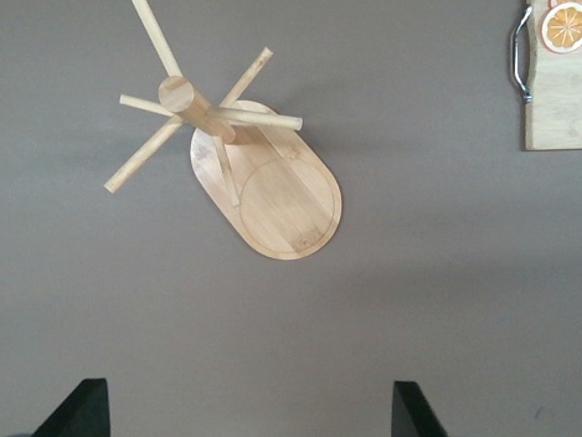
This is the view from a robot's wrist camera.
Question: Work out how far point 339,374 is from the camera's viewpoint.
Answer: 635 mm

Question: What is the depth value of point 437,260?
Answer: 627 mm

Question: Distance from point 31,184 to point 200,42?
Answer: 281 mm

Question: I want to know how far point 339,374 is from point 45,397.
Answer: 395 mm

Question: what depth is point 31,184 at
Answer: 608 mm

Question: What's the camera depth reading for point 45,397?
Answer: 629 mm

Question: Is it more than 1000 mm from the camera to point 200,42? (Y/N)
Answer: N

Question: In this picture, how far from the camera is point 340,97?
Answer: 609 mm

